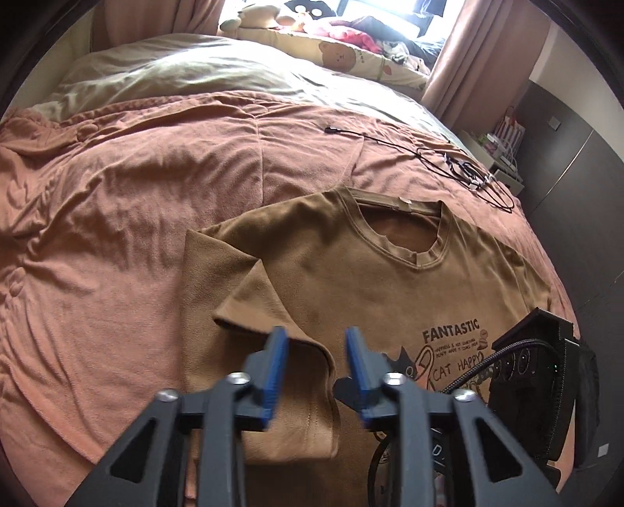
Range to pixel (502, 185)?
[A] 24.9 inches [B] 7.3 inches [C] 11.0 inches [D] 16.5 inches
A
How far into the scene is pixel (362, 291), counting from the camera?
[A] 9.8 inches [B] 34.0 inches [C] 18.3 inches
A
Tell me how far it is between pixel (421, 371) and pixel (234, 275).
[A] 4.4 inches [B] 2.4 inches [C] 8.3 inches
C
